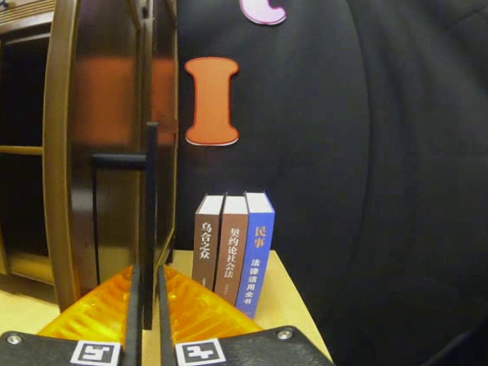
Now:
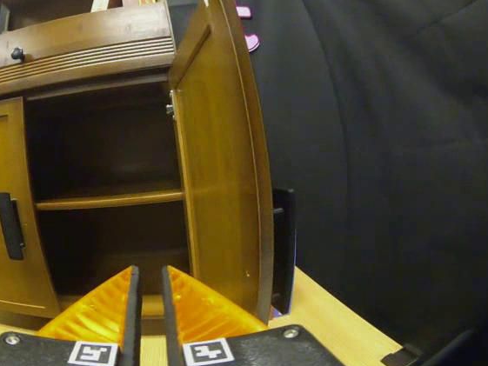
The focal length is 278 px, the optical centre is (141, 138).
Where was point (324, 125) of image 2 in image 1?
[348, 115]
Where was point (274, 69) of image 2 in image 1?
[299, 46]
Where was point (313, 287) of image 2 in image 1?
[293, 300]
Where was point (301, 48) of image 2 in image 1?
[332, 27]
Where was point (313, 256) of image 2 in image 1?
[311, 263]
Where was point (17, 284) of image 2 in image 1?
out of view
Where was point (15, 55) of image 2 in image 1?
out of view
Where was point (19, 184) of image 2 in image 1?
out of view
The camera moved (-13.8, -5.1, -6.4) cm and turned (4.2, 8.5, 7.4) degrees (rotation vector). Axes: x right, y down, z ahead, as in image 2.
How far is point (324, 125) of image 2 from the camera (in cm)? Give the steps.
Same point in image 1: (348, 115)
Lens distortion: too large to triangulate
Depth by eye ≈ 86.9 cm
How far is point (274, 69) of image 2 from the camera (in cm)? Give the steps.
Same point in image 1: (299, 46)
Lens distortion: too large to triangulate
Depth by eye ≈ 91.9 cm
